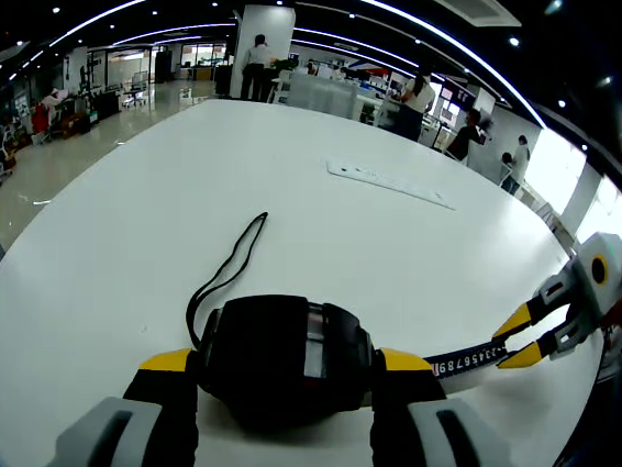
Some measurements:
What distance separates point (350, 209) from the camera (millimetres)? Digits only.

321

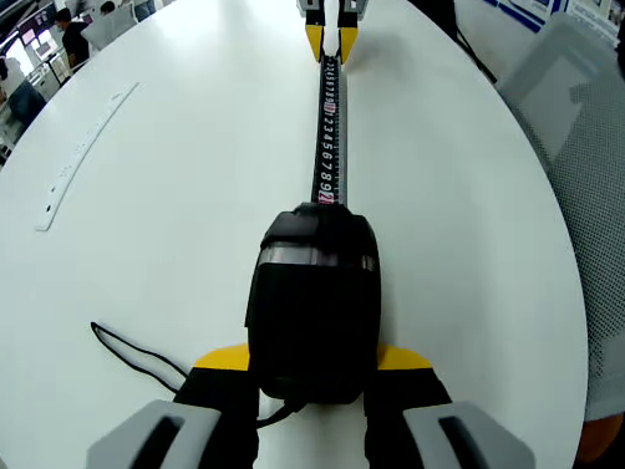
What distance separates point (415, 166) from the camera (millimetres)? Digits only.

204

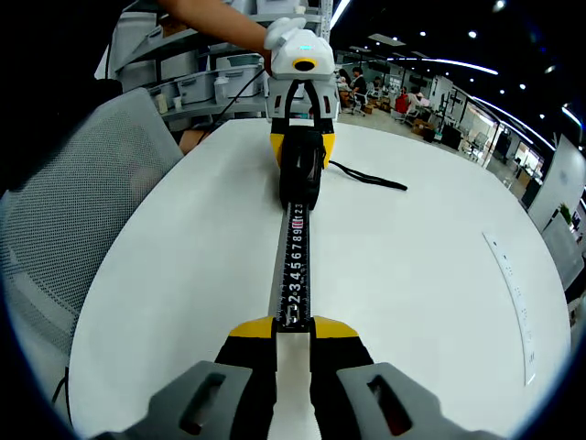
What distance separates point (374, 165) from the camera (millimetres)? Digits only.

338

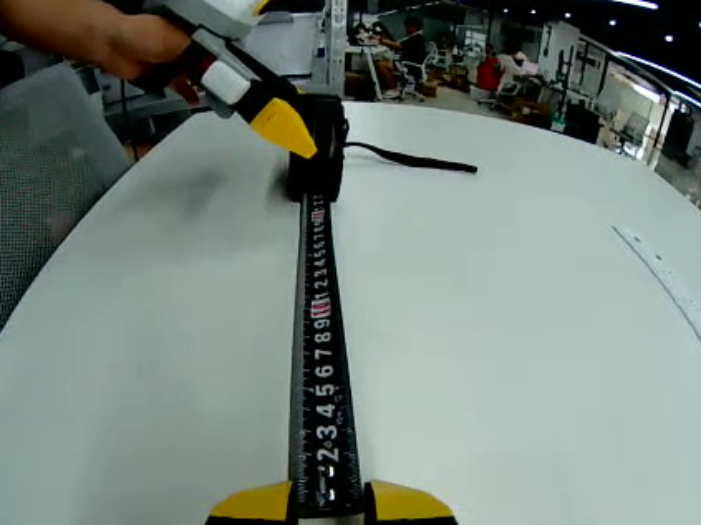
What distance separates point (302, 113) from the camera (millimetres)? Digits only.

266

